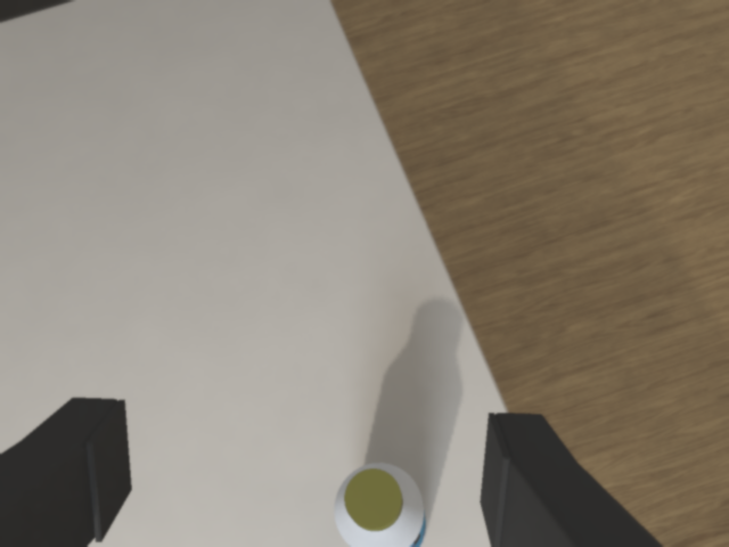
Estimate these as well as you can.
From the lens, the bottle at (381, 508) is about 34.5 centimeters away.
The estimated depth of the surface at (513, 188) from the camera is 140.8 centimeters.
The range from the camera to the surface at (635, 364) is 120.7 centimeters.
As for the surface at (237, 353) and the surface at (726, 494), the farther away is the surface at (726, 494).
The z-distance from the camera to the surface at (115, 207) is 59.3 centimeters.
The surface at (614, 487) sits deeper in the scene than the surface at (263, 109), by 48.6 centimeters.
